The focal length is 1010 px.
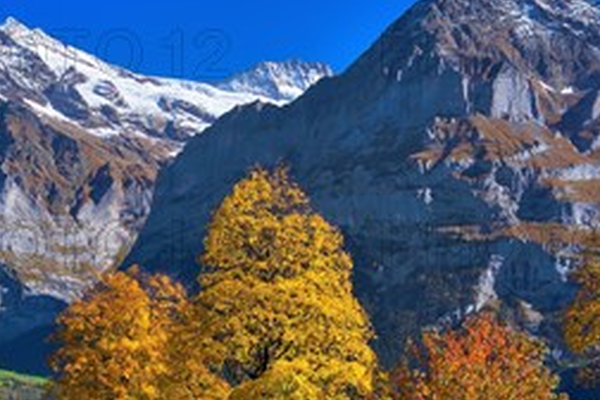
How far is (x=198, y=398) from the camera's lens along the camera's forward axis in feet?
146

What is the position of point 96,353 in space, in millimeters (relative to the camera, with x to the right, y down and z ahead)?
(-10899, 8223, 53219)

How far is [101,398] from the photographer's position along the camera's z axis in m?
52.5

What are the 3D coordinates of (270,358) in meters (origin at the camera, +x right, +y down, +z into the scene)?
(-1.30, 6.97, 44.49)

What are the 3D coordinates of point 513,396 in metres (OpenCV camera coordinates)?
(7.14, 6.71, 35.38)

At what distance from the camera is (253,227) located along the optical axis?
45.0 m

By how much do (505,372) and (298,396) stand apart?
30.3 feet

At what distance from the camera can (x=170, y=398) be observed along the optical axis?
4531 cm

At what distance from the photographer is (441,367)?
35.5 metres

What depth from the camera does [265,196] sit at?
45415 mm

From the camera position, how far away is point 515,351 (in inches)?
1444

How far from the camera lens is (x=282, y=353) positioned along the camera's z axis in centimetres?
4435

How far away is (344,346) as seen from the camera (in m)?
44.0
